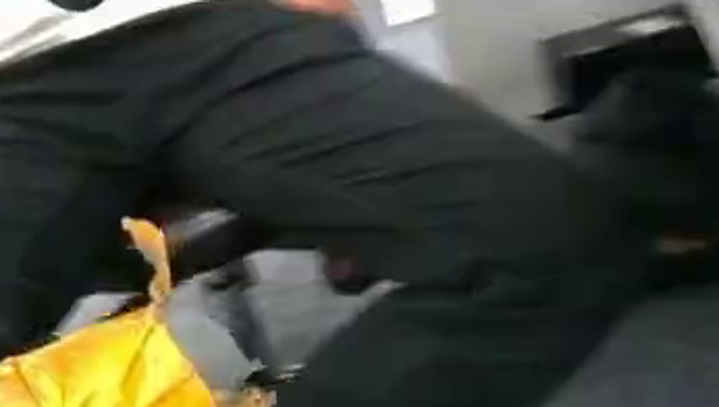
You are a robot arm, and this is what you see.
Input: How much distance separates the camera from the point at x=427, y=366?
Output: 25.5 inches
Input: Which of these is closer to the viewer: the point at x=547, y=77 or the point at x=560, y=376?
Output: The point at x=560, y=376
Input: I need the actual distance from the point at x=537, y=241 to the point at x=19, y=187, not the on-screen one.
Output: 15.4 inches
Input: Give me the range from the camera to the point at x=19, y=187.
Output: 26.7 inches
